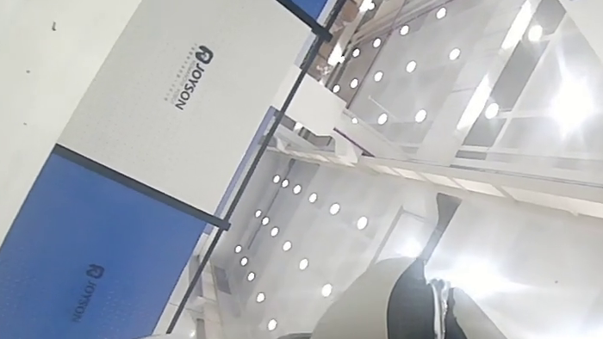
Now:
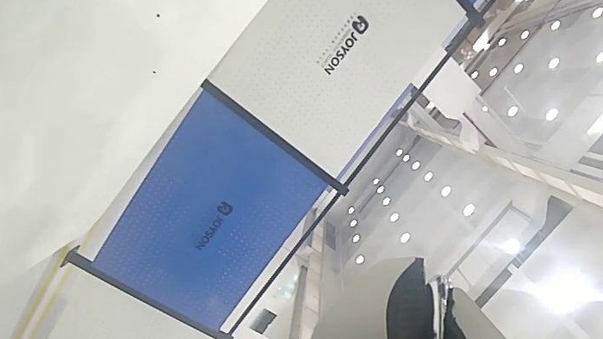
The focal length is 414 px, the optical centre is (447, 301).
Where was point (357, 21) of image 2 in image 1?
[200, 51]
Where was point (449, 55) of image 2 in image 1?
[304, 72]
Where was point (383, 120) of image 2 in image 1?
[251, 147]
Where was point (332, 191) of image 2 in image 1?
[212, 231]
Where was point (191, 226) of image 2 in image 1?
[62, 299]
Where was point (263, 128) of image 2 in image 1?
[121, 178]
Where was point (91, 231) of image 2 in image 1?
out of view
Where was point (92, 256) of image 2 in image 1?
out of view
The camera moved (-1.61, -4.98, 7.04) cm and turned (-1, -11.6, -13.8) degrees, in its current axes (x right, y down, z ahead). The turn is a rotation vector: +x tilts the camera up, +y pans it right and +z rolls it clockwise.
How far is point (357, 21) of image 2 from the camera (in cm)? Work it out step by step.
Match in image 1: (200, 51)
Lens distortion: too large to triangulate
Depth: about 252.7 cm
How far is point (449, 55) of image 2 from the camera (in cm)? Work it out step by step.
Match in image 1: (304, 72)
Lens distortion: small
Corrected for the turn = (304, 72) rotated by (1, 11.6, 13.8) degrees = (448, 54)
Shift in x = 448 - 449 = -1 px, too small to triangulate
Depth: about 273.6 cm
